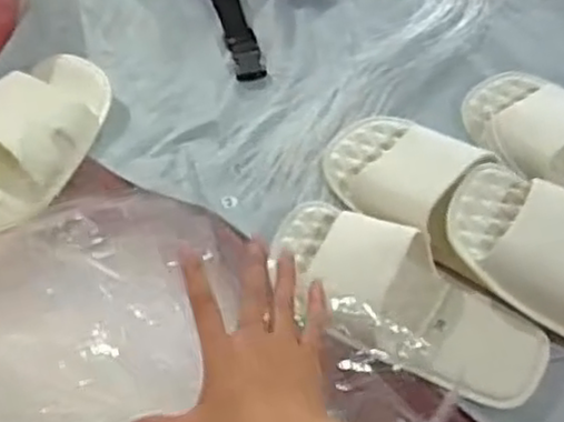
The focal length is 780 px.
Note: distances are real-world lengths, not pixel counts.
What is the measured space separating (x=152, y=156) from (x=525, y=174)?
329 millimetres

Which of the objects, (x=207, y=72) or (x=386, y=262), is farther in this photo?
(x=207, y=72)

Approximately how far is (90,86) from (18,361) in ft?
0.95

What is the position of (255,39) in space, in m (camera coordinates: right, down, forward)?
(-0.026, -0.169, 0.778)

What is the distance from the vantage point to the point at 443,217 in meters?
0.59

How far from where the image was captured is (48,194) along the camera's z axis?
68.2 cm

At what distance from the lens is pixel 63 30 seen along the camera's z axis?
810mm

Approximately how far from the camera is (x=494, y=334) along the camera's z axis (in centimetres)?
57.8

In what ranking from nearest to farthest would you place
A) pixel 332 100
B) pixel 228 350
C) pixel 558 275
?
pixel 228 350, pixel 558 275, pixel 332 100

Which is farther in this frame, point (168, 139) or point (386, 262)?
point (168, 139)

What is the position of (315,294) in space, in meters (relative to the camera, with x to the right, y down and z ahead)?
(0.023, 0.059, 0.545)

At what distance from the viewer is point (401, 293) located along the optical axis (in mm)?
612

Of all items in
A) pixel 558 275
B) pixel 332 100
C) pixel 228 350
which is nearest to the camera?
pixel 228 350

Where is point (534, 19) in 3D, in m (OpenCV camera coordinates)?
(0.245, -0.187, 0.754)

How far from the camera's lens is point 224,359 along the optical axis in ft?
1.60

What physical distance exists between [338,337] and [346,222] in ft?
0.37

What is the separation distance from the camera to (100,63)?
790 millimetres

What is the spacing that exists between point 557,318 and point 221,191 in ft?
0.99

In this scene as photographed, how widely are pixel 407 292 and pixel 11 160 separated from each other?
0.35m

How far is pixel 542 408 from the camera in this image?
559 mm

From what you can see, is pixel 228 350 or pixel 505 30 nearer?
pixel 228 350

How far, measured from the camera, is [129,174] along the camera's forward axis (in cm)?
70.6

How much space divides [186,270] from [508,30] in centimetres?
42.8
